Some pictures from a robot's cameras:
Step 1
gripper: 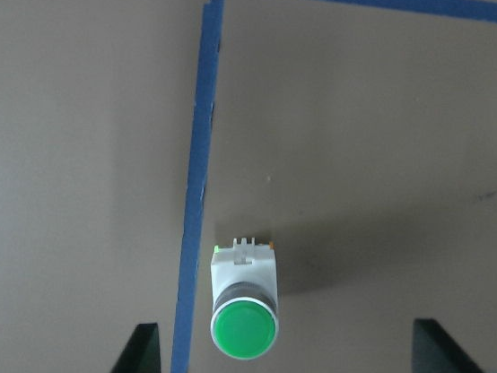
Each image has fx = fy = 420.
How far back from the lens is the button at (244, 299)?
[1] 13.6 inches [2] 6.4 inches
2

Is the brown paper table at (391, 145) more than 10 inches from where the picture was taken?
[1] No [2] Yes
1

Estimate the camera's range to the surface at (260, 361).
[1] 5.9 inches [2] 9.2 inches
2

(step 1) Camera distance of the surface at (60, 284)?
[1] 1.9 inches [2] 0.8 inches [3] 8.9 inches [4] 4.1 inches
3

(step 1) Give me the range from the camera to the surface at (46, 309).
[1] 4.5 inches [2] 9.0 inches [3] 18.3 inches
2

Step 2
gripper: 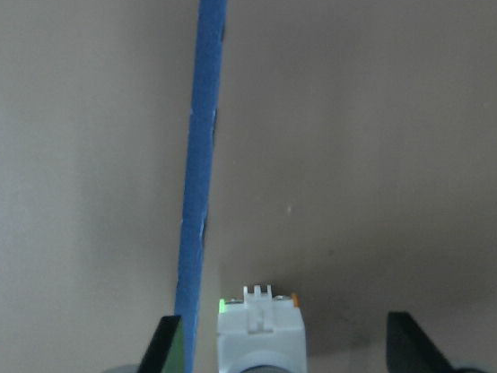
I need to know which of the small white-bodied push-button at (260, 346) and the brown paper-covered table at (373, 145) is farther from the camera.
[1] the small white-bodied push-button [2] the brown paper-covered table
2

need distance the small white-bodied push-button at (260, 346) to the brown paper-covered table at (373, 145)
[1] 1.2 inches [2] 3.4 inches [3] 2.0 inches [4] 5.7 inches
2

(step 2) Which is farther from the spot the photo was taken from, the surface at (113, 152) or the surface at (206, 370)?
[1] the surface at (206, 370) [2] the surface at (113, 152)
2

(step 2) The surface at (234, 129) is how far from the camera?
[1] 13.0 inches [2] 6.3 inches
2

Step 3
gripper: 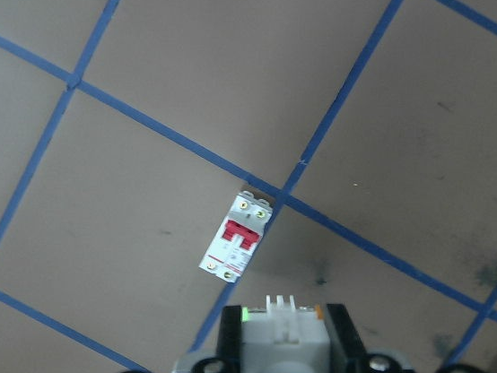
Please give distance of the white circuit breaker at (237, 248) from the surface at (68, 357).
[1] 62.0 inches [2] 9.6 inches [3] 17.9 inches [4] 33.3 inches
2

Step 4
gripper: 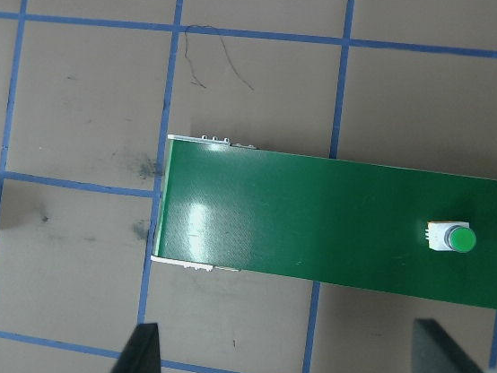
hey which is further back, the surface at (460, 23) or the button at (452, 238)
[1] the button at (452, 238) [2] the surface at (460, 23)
2

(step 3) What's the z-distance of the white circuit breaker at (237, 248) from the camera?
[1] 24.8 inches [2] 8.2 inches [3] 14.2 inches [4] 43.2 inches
3

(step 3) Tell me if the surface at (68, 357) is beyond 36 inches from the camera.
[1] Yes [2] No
2

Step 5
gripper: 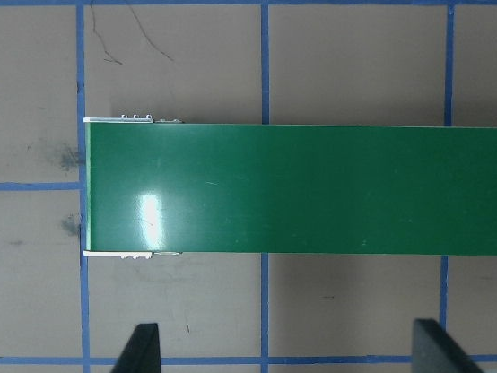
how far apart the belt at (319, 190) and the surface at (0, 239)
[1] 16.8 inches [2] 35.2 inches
1

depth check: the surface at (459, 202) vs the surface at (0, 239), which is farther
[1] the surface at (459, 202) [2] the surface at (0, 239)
2

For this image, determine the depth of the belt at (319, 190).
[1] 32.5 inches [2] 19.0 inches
2

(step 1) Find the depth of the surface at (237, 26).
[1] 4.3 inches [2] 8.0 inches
2

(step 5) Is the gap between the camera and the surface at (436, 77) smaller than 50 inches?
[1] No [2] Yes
2

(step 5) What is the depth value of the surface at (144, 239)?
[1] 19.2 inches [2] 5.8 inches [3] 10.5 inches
1

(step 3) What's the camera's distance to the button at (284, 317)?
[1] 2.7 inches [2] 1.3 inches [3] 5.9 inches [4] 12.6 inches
3

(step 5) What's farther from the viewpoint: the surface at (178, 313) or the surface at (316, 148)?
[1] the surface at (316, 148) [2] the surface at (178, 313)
2

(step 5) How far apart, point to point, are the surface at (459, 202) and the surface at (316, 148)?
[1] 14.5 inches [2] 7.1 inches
2

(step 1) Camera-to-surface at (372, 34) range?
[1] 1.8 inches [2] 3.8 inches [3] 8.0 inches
3

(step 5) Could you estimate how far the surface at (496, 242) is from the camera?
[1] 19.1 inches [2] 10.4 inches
1

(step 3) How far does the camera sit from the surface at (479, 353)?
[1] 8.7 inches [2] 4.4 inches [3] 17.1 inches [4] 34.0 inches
3

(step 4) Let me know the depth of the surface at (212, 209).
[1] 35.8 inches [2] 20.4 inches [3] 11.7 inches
2

